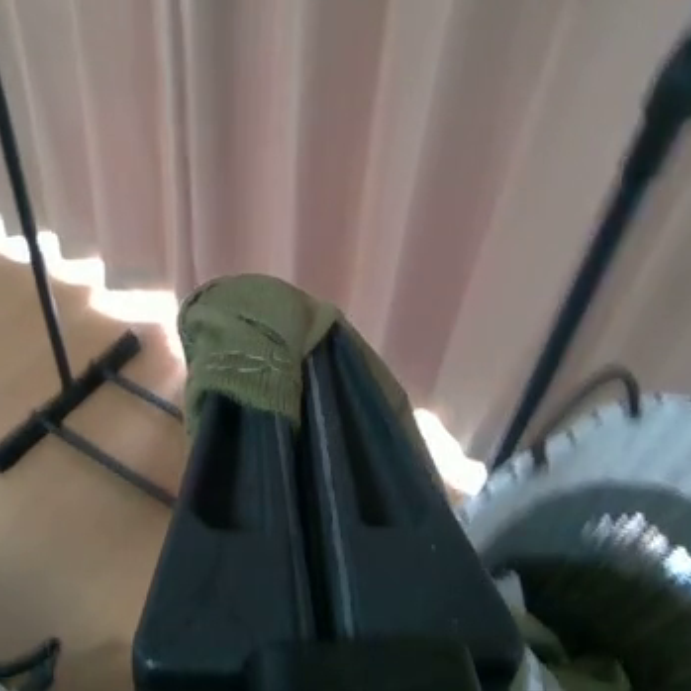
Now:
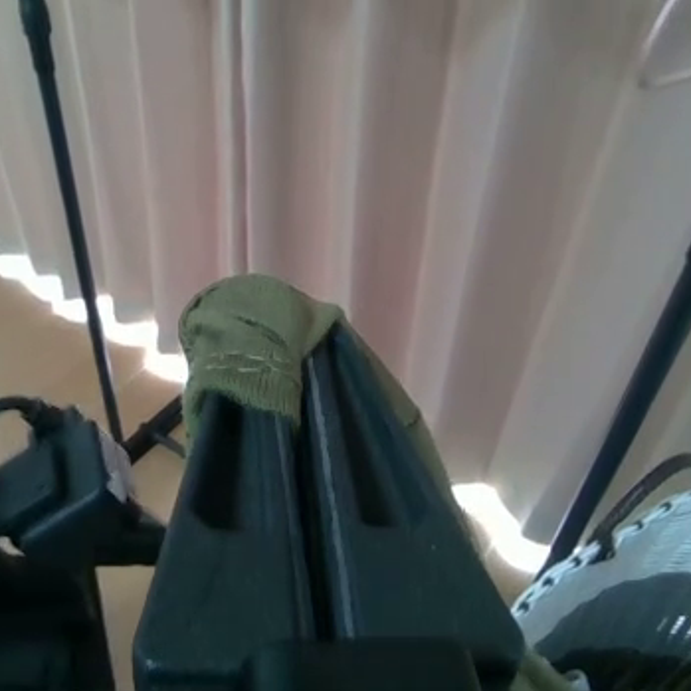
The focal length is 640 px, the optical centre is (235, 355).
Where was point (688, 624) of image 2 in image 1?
[610, 527]
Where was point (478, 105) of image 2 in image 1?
[420, 22]
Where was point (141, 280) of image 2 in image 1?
[84, 216]
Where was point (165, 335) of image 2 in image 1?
[112, 272]
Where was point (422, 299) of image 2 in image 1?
[367, 226]
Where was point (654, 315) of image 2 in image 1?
[588, 236]
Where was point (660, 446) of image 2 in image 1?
[591, 364]
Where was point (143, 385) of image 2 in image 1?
[90, 323]
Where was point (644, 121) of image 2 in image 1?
[582, 37]
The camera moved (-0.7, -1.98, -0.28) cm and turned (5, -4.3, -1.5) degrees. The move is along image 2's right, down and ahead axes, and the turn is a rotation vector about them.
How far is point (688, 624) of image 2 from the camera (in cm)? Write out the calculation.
Same point in image 1: (610, 527)
Lens distortion: too large to triangulate
Estimated depth ≈ 73.3 cm
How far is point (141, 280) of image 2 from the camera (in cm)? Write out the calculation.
Same point in image 1: (84, 216)
Lens distortion: small
With the camera's turn undone = (84, 216) rotated by (-5, 4.3, 1.5) degrees = (139, 272)
Disparity in y = 272 - 280 = -8 px, too small to triangulate
Estimated depth ≈ 122.1 cm
